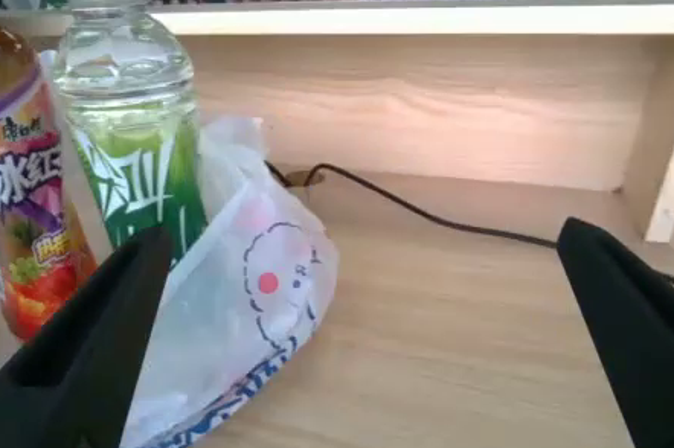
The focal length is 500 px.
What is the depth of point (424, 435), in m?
0.258
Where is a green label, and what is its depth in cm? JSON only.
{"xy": [139, 165], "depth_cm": 24.8}
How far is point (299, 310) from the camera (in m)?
0.282
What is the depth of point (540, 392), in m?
0.280
